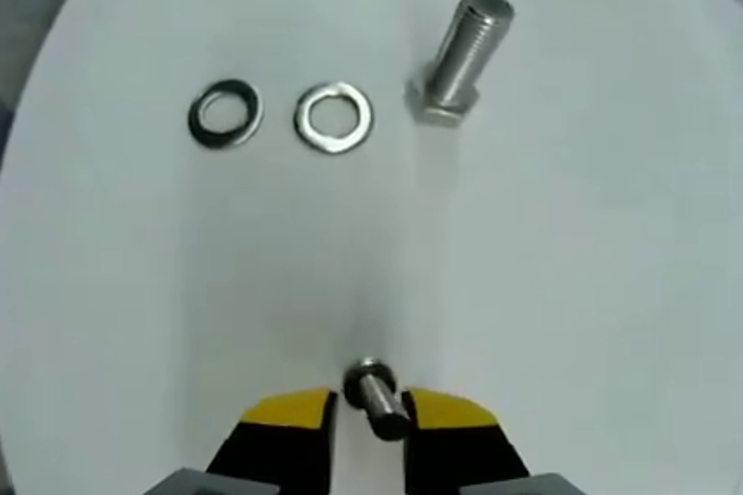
> The small washer at pixel 321,141 — how wide is it in reality?
Around 0.034 metres.
> What is the distance between the camera and the small washer at pixel 321,141?
Around 0.153 metres.
